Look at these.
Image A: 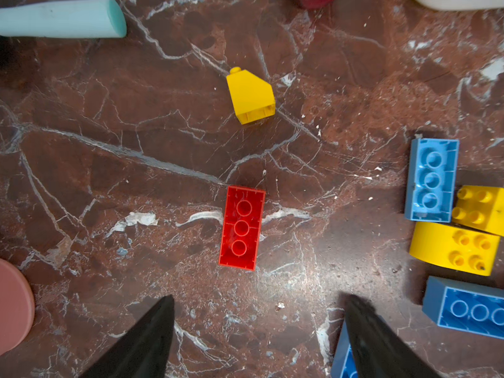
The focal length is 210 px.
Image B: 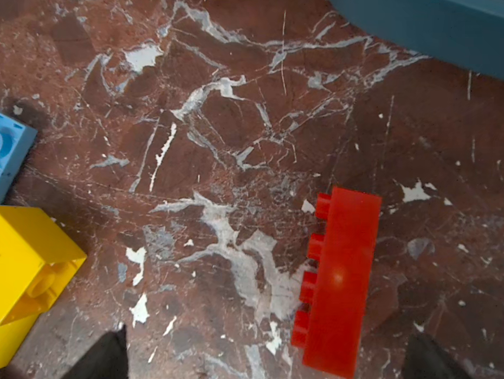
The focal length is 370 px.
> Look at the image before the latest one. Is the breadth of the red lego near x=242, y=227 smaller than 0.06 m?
yes
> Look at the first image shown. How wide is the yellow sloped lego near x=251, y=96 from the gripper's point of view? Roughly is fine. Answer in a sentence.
I'd estimate 0.03 m.
